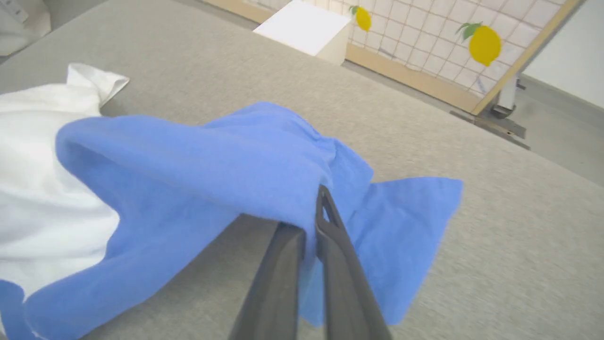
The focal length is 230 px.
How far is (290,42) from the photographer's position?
668 millimetres

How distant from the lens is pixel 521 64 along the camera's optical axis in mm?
557

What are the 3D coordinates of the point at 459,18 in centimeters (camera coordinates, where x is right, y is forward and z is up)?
(39.0, 56.3, 37.4)

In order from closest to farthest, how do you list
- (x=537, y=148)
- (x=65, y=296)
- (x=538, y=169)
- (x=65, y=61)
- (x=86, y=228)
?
(x=65, y=296)
(x=86, y=228)
(x=538, y=169)
(x=65, y=61)
(x=537, y=148)

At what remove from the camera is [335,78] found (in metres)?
0.290

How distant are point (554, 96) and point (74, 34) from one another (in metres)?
1.217

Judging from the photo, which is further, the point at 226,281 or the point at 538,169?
the point at 538,169

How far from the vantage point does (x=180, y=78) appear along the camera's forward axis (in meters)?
0.278

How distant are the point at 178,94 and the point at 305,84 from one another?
14.7cm

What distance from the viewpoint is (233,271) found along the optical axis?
175mm

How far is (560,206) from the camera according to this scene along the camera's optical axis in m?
0.211

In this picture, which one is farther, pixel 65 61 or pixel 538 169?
pixel 65 61

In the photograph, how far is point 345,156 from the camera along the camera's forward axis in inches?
8.08

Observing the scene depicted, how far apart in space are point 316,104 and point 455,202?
16.6cm

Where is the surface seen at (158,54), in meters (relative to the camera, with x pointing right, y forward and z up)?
(-0.191, 0.303, 0.152)

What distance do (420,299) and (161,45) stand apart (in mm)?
413

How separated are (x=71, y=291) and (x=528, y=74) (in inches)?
43.15

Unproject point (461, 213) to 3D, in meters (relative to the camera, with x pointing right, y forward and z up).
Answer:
(0.139, 0.201, -0.039)

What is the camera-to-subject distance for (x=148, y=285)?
0.132 m

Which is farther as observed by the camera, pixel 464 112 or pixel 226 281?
pixel 464 112

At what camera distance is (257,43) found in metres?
0.323

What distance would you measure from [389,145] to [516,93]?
88.1cm

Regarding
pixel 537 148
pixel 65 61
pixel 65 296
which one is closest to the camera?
pixel 65 296
